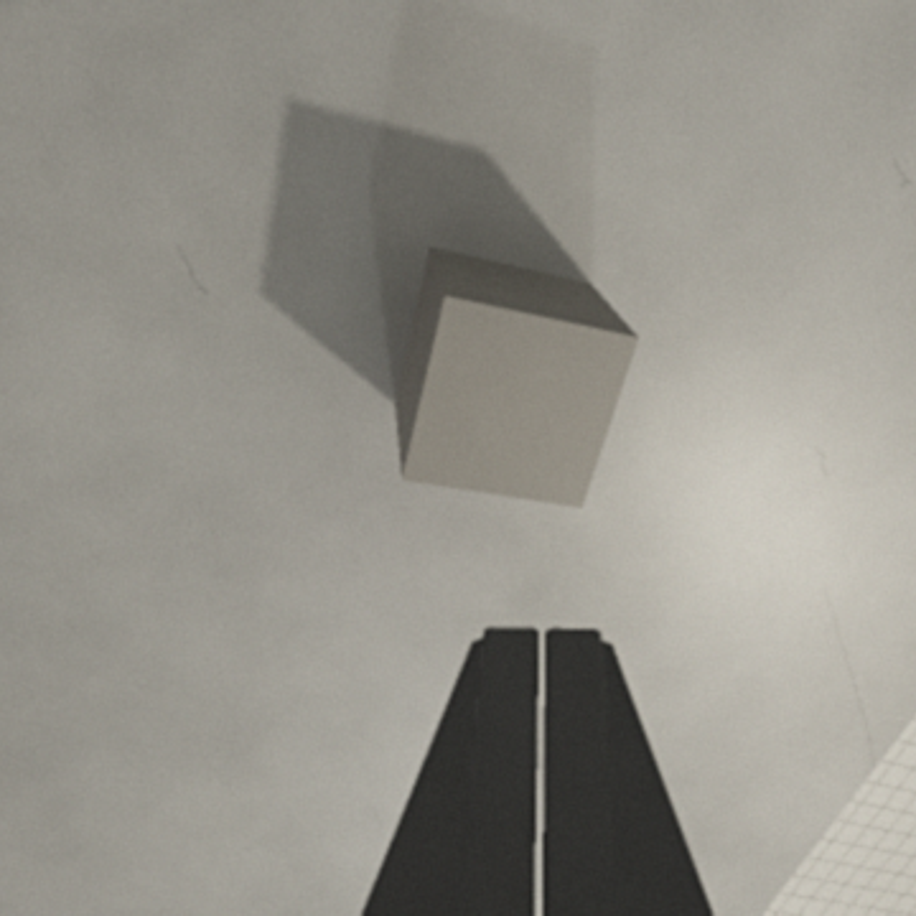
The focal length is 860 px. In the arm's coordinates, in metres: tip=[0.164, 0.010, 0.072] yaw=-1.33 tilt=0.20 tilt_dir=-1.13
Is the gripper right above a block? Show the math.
Block: at (510, 380)
Spot straight below the gripper: (482, 444)
Offset right in the image ≈ 0.005 m
Offset up in the image ≈ 0.012 m
Image right, in the arm's axes = (cos(yaw), sin(yaw)) = (cos(-1.33), sin(-1.33)) = (0.238, -0.971)
Image up, in the arm's axes = (-sin(yaw), cos(yaw)) = (0.971, 0.238)
Move = offset right × image right + offset up × image up = 0.005 × (0.238, -0.971) + 0.012 × (0.971, 0.238) = (0.013, -0.002) m
New position = tip + move = (0.164, 0.010) + (0.013, -0.002) = (0.177, 0.008) m
Distance to move = √(0.013² + (-0.002)²) = 0.013 m
Lined up (within 0.02 m)? 0.013 < 0.02, so yes
